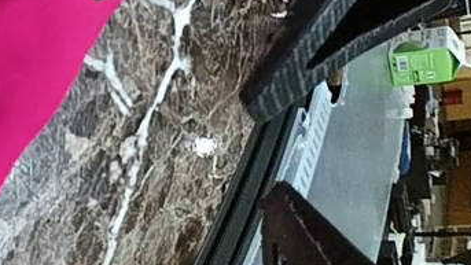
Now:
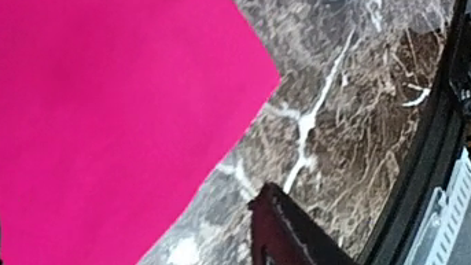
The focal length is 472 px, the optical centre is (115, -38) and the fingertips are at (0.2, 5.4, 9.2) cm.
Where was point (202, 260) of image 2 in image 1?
[69, 182]
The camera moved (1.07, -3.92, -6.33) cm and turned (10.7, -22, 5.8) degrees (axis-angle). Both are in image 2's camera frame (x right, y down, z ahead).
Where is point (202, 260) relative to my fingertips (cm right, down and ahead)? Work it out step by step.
In image 1: (69, 182)
Lens distortion: too large to triangulate
Depth ≈ 22.2 cm
Right of the camera ≈ 4.8 cm
Down from the camera ≈ 16.5 cm
From the fingertips = (right, down, depth) - fingertips = (4.8, 16.5, 22.2) - (0.2, 5.4, 9.2) = (4.6, 11.1, 13.0) cm
Would closing now pinch that exact spot? no
